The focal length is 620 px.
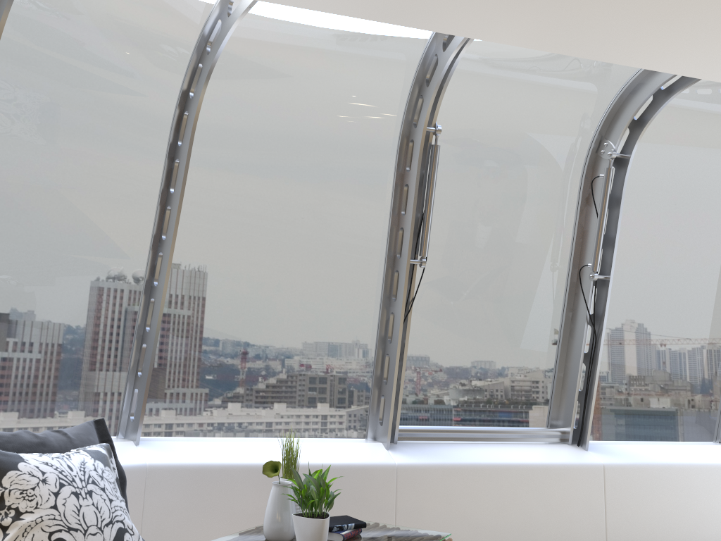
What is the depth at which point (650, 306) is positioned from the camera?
16.3ft

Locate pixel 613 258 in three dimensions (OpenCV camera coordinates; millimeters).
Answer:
(1815, -88, 4477)

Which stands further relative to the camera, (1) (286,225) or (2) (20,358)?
(1) (286,225)

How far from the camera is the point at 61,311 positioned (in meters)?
3.70

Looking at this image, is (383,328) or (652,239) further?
(652,239)

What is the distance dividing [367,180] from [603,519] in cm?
287

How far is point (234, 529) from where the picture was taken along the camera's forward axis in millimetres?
3735

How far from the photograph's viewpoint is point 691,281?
16.5ft

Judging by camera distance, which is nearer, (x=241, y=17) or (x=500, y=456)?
(x=241, y=17)

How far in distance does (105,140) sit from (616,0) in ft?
9.30

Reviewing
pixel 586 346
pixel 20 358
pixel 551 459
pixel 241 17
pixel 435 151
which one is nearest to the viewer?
pixel 241 17

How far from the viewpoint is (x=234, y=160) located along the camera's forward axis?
4090 millimetres

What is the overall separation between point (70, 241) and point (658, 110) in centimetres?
381

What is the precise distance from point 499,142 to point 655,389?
243 cm

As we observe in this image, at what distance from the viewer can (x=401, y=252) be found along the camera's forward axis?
439 cm

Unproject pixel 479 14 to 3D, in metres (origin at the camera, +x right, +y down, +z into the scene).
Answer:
(0.57, -1.23, 3.00)

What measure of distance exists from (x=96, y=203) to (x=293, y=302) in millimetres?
1400

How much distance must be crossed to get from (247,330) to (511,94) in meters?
2.41

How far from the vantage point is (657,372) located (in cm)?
507

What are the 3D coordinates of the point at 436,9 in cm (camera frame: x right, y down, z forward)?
(36, -124, 297)

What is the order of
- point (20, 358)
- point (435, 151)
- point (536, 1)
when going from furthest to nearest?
point (435, 151)
point (20, 358)
point (536, 1)

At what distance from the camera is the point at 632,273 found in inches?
193

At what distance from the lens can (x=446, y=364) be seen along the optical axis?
4.63m
